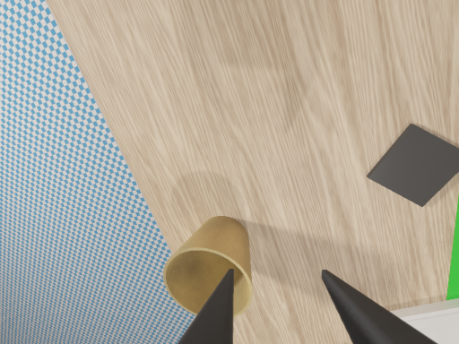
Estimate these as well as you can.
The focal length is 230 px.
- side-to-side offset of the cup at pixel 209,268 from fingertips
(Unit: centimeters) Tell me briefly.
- 5.9cm left to line up with the cup at pixel 209,268.
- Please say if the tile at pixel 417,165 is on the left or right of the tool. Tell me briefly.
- Right for the tile at pixel 417,165.
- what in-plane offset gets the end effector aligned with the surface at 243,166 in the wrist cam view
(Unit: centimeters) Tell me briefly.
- 1.9cm left and 5.1cm up.
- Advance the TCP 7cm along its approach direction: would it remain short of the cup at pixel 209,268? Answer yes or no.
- Yes.
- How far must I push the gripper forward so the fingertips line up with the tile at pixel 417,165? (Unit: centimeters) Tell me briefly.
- About 8.3cm.
